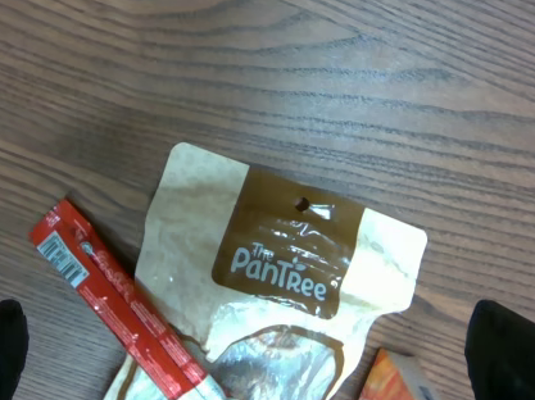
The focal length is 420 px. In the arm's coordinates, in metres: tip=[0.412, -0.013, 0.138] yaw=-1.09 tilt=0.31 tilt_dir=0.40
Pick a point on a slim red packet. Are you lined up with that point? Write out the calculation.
Slim red packet: pixel (68, 244)
Where the gripper would land: (231, 204)
Gap right in the image ~ -0.090 m
Gap up in the image ~ -0.025 m
Image right, in the arm's axes = (cos(yaw), sin(yaw)) = (cos(-1.09), sin(-1.09)) = (0.462, -0.887)
Image up, in the arm's axes = (-sin(yaw), cos(yaw)) = (0.887, 0.462)
Move = gap right * image right + gap up * image up = -0.090 * (0.462, -0.887) + (-0.025) * (0.887, 0.462) = (-0.064, 0.068) m
New position = tip + move = (0.412, -0.013) + (-0.064, 0.068) = (0.348, 0.055) m
Length of the move = sqrt((-0.064)**2 + 0.068**2) = 0.093 m
Lined up (within 0.02 m)? 0.093 >= 0.02, so no
